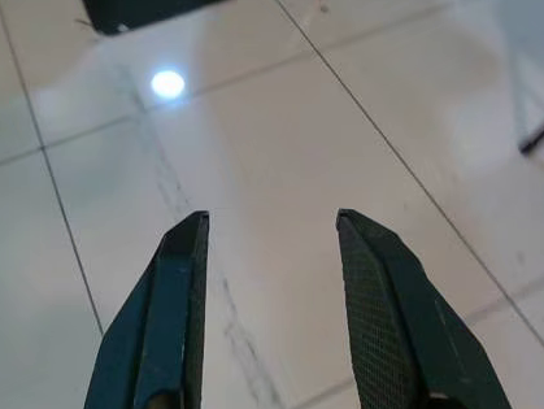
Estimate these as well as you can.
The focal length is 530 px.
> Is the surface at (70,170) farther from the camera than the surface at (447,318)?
Yes.
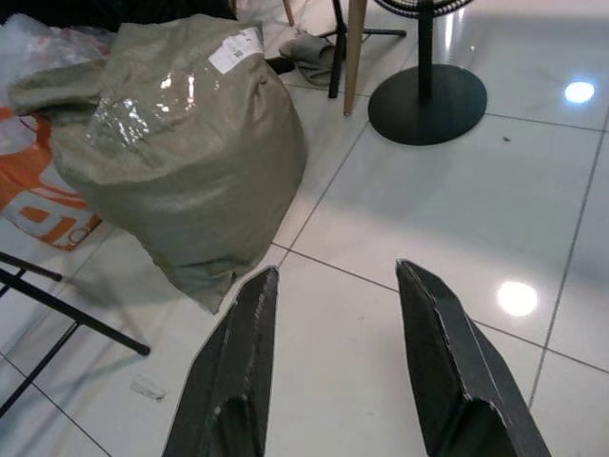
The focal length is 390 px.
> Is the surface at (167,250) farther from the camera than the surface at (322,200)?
No.
